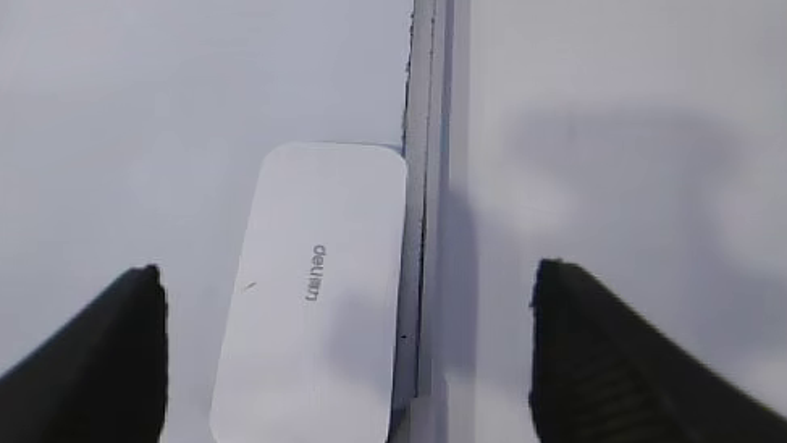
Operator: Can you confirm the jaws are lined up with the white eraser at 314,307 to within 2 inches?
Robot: no
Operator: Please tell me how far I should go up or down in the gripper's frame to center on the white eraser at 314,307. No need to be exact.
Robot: down by 4 inches
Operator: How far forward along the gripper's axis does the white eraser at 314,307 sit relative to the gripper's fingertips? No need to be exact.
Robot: ~6 inches
